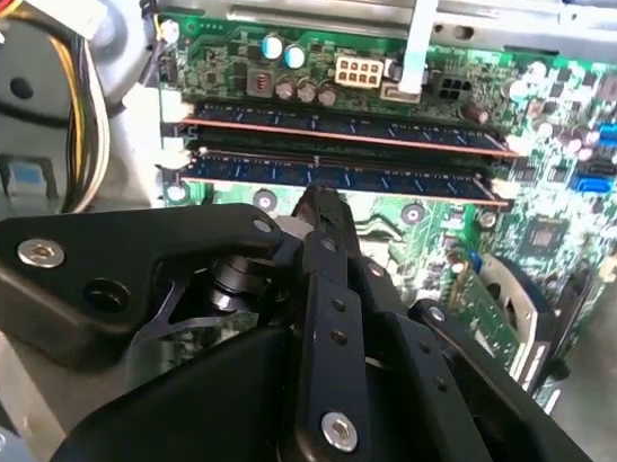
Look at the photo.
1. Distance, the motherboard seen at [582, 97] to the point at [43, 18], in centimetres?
23.0
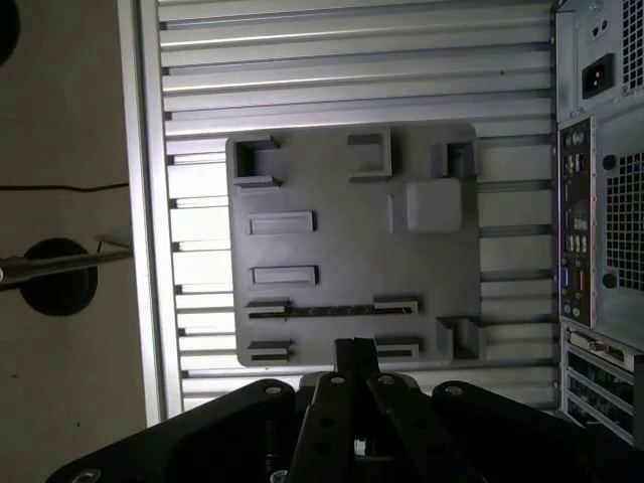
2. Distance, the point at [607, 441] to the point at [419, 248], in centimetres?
26.6
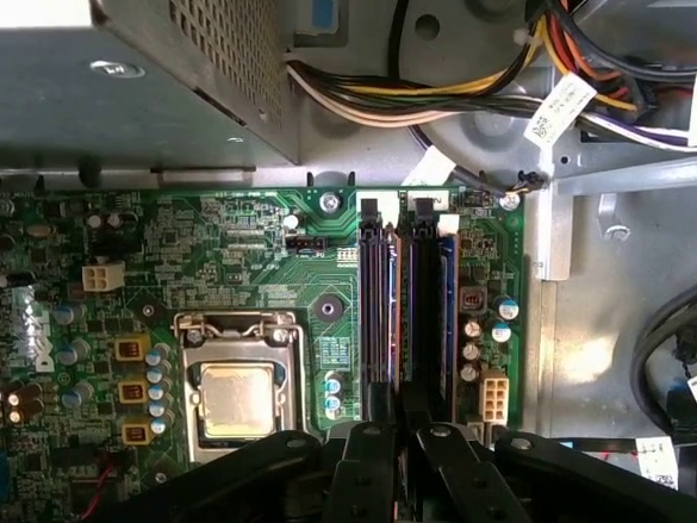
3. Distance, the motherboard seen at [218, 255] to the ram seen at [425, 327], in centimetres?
8.8
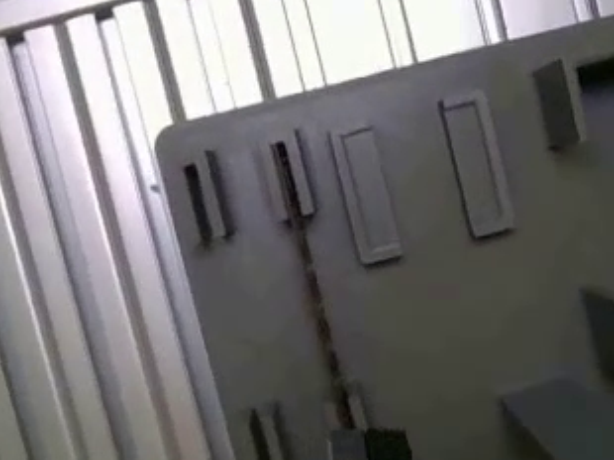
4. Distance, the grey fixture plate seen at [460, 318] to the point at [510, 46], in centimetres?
11.4
